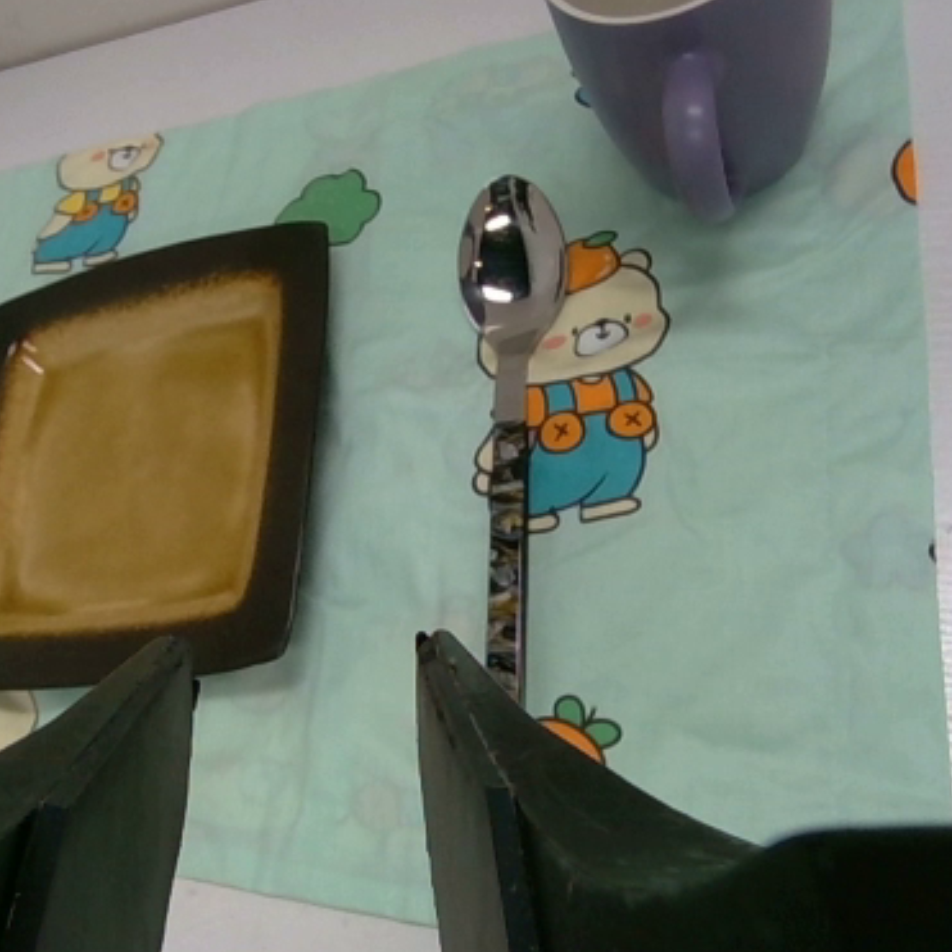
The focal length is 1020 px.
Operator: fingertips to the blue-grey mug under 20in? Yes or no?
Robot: Yes.
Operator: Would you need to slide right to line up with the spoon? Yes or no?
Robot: Yes.
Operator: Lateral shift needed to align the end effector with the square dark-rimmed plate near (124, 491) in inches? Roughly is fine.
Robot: Left 3in.
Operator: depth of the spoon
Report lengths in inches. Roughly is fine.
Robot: 15in.
